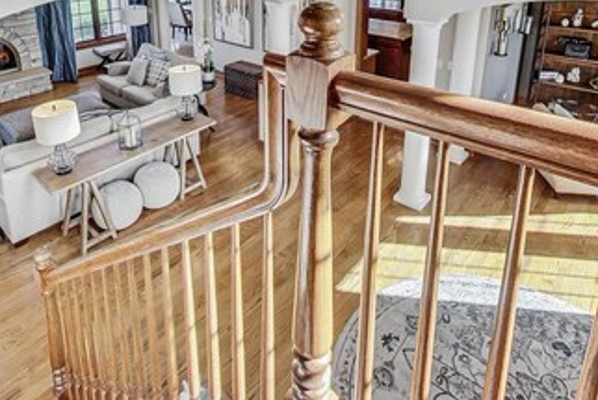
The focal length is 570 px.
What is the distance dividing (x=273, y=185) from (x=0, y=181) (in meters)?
4.43

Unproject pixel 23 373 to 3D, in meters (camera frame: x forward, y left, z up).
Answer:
(3.65, 1.79, -1.11)

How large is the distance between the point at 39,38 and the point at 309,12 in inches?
370

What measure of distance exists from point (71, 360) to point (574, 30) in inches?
302

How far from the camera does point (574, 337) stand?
4.19 m

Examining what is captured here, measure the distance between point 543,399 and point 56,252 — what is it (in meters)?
3.94

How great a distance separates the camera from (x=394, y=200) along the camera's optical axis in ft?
19.2

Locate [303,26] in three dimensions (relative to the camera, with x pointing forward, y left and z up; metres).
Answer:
(0.89, -0.01, 0.28)

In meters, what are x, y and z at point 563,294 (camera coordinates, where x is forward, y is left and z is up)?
(4.64, -2.03, -0.71)

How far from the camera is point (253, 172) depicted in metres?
6.50

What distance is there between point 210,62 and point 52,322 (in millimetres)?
7155

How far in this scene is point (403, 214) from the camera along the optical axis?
5655 millimetres

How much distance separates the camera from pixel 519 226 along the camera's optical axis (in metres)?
0.72

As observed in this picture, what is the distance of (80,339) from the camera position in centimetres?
275

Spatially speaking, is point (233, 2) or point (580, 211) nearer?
point (580, 211)

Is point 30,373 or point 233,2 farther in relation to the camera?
point 233,2

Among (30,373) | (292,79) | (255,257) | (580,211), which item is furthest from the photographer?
(580,211)

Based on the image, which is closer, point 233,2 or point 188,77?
point 188,77

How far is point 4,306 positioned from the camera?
423 centimetres

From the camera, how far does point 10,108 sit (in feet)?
27.1

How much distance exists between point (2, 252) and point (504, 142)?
5.09 metres

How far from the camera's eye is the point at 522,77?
8.55 meters

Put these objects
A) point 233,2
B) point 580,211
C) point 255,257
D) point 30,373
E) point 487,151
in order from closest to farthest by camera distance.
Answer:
point 487,151 → point 30,373 → point 255,257 → point 580,211 → point 233,2
